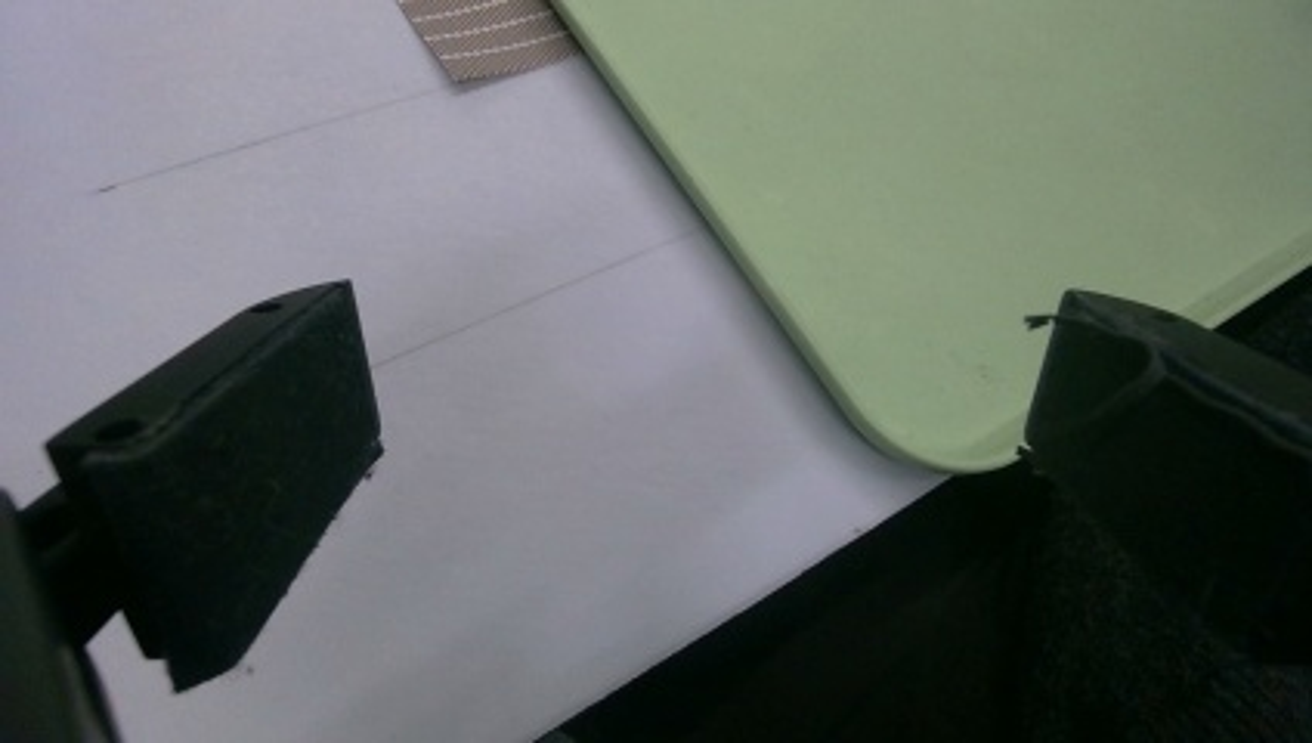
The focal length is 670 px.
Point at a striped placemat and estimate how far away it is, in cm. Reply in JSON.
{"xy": [490, 38], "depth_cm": 24.7}
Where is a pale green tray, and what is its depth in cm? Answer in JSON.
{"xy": [945, 159], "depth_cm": 24.6}
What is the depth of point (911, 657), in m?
0.185
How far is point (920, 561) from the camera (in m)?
0.191
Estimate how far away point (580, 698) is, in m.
0.158
